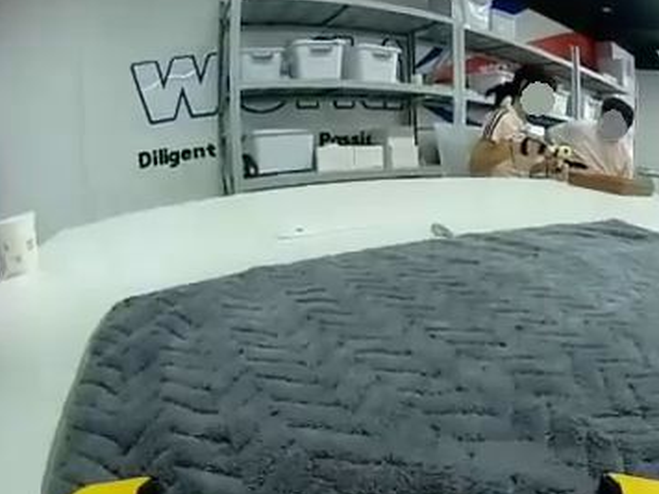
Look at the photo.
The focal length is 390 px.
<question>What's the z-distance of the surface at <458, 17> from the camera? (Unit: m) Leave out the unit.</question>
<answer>2.35</answer>
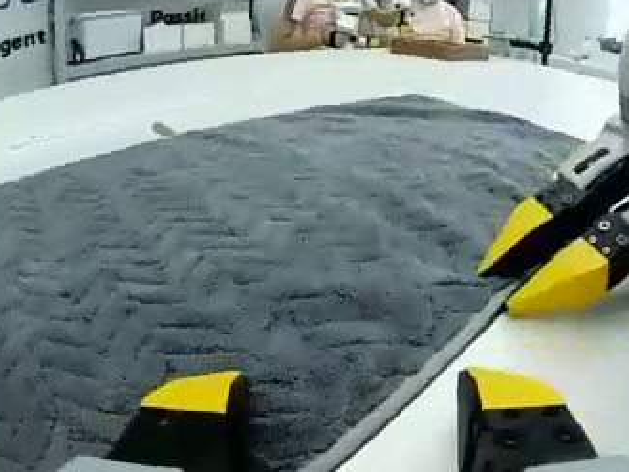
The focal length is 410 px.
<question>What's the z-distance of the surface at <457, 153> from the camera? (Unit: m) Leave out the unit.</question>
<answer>0.34</answer>
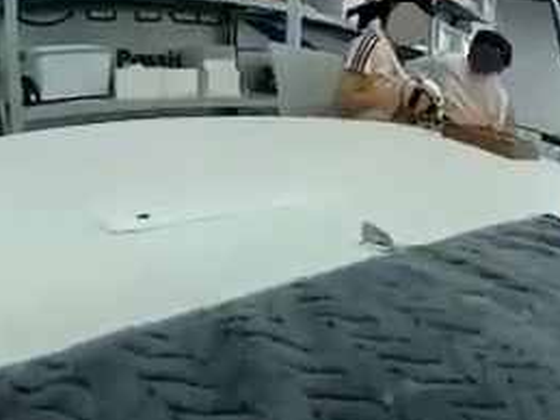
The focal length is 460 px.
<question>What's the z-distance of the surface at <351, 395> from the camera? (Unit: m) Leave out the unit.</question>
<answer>0.16</answer>
